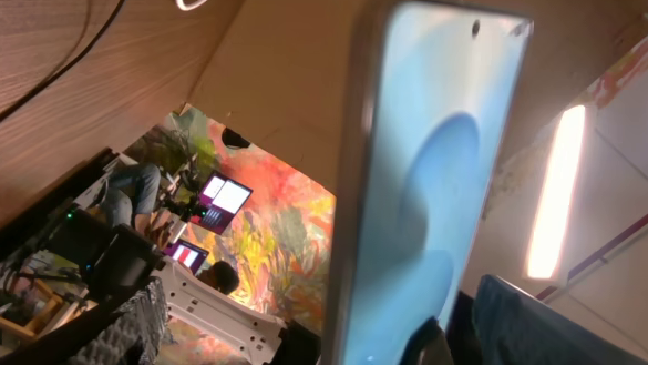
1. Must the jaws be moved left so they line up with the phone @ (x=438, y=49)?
Nope
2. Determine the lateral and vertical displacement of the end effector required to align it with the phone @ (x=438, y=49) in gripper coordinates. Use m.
Right: 0.027 m, then up: 0.061 m
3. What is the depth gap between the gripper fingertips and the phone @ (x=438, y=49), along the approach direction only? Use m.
0.012 m
